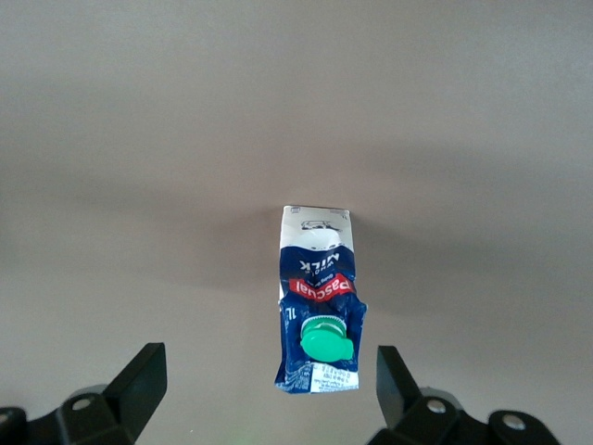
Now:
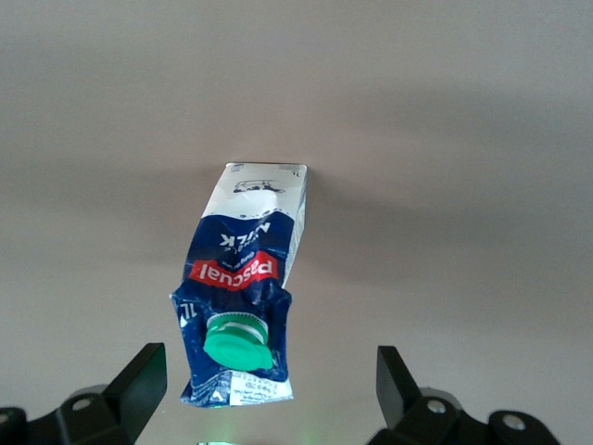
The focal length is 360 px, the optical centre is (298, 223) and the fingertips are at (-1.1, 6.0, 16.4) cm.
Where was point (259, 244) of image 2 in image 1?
[336, 268]
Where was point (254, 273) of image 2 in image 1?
[336, 289]
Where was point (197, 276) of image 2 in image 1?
[295, 289]
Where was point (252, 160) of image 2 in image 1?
[305, 204]
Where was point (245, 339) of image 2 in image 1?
[336, 334]
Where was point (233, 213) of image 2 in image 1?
[305, 245]
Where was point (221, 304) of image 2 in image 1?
[315, 309]
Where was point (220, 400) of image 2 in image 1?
[303, 388]
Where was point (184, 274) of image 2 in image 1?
[285, 287]
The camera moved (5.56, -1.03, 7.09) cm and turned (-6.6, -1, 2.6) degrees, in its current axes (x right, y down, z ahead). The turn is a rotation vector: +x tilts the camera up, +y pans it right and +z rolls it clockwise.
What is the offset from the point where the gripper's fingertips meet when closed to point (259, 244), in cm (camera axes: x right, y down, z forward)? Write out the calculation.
Same point in image 1: (336, 268)
Lens distortion: small
Without the rotation = (336, 268) rotated by (6.6, 1, -2.6) degrees = (343, 224)
Parallax in x = 343 - 259 = 84 px
Pixels from centre = 343 - 298 = 45 px
Depth = (focal length * move right - pixels from centre * move ahead) / parallax = (360 * 5.56 - 45 * 7.09) / 84 = (2001.6 - 319.05) / 84 = 1682.55 / 84 = 20.0 cm
Right of the camera = (x - centre x) * depth / focal length = (259 - 298) * 20.0 / 360 = -2.2 cm
Down from the camera = (y - centre y) * depth / focal length = (244 - 223) * 20.0 / 360 = 1.2 cm
From the fingertips = (right, down, depth) - fingertips = (-2.2, 1.2, 20.0) - (-1.1, 6.0, 16.4) = (-1.1, -4.8, 3.6) cm
Would closing now pinch that exact spot? no
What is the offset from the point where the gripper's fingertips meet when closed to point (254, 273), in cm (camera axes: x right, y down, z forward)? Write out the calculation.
Same point in image 1: (336, 289)
Lens distortion: small
Without the rotation = (336, 289) rotated by (6.6, 1, -2.6) degrees = (344, 245)
Parallax in x = 344 - 254 = 90 px
Pixels from centre = 344 - 298 = 46 px
Depth = (focal length * move right - pixels from centre * move ahead) / parallax = (360 * 5.56 - 46 * 7.09) / 90 = (2001.6 - 326.14) / 90 = 1675.46 / 90 = 18.6 cm
Right of the camera = (x - centre x) * depth / focal length = (254 - 298) * 18.6 / 360 = -2.3 cm
Down from the camera = (y - centre y) * depth / focal length = (273 - 223) * 18.6 / 360 = 2.6 cm
From the fingertips = (right, down, depth) - fingertips = (-2.3, 2.6, 18.6) - (-1.1, 6.0, 16.4) = (-1.2, -3.4, 2.2) cm
Would closing now pinch that exact spot? no
